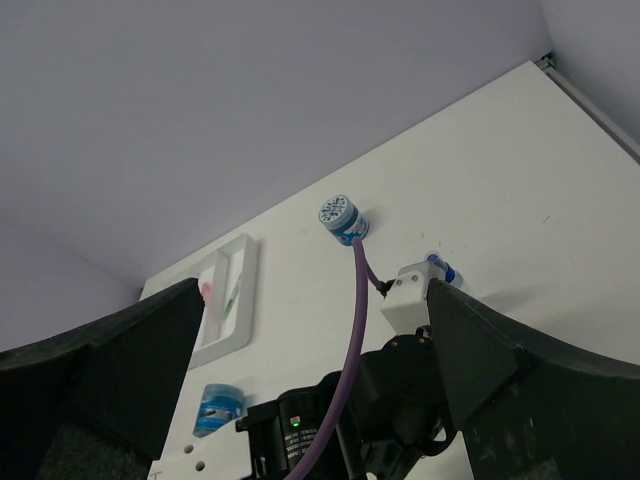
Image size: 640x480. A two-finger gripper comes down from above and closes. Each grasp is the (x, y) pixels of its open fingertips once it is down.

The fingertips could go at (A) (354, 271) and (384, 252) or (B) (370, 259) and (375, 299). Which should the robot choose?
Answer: A

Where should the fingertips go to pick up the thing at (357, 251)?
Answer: [[348, 267], [396, 269]]

